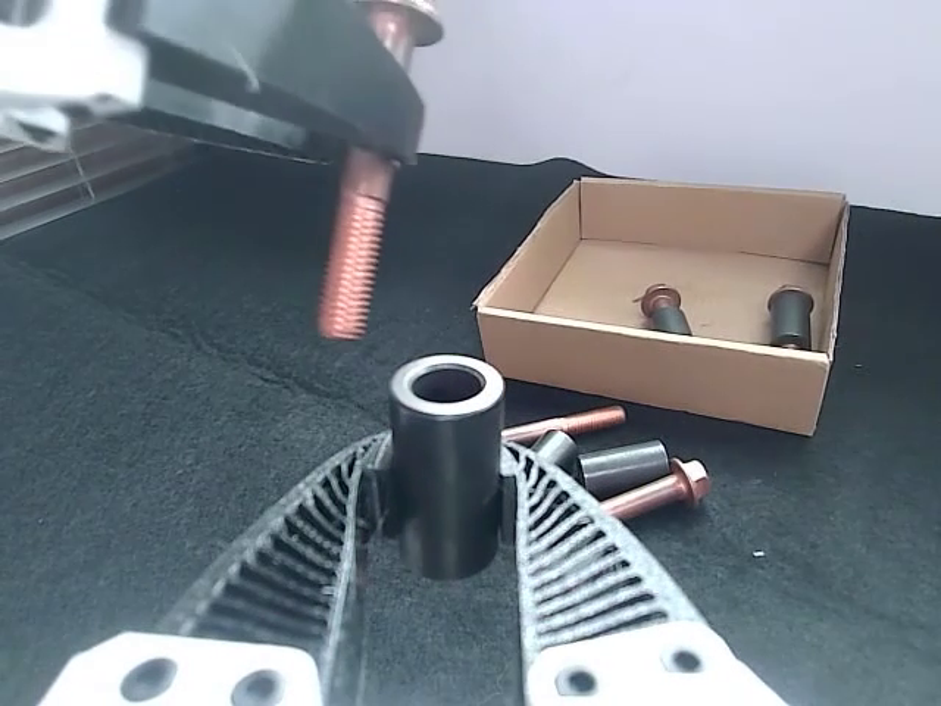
### Measure the black sleeve seen at (446, 434) for me, longest side. A rough figure will do. Reply in plain English.
The physical length of the black sleeve seen at (446, 434) comes to roughly 4cm.

### Would you say the black sleeve seen at (446, 434) is wider than 3cm?
no

### depth of the black sleeve seen at (446, 434)
A rough figure will do. Reply in plain English.
The range from the camera to the black sleeve seen at (446, 434) is 11cm.

